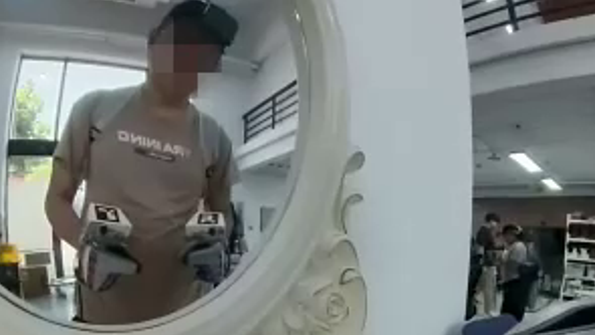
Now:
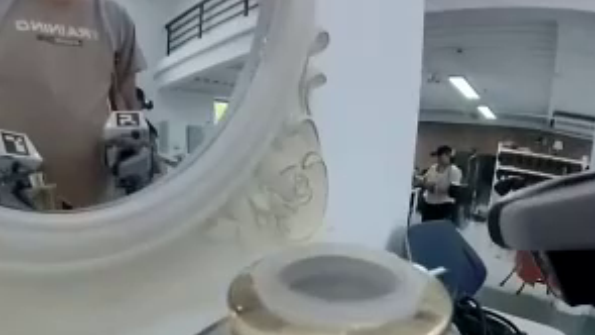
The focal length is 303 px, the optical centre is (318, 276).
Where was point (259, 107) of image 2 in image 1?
[293, 232]
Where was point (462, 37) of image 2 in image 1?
[519, 112]
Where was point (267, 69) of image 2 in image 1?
[302, 195]
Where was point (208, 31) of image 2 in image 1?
[280, 122]
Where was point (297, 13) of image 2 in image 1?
[330, 137]
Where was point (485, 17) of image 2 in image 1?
[537, 91]
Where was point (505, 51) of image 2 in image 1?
[562, 122]
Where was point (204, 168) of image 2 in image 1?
[242, 290]
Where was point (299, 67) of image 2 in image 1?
[334, 189]
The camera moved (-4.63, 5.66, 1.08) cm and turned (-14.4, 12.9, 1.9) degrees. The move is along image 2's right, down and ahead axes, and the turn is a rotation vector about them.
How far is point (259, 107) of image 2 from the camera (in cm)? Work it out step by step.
Same point in image 1: (293, 232)
Lens distortion: too large to triangulate
Depth ≈ 32.6 cm
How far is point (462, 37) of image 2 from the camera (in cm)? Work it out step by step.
Same point in image 1: (519, 112)
Lens distortion: too large to triangulate
Depth ≈ 257.5 cm
